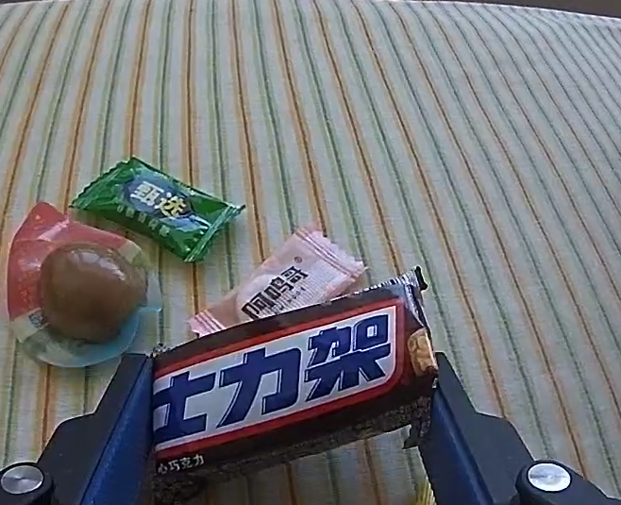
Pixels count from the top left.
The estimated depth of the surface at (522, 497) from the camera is 0.08 m.
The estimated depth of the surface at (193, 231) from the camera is 0.16 m.
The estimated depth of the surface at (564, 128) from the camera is 0.22 m.
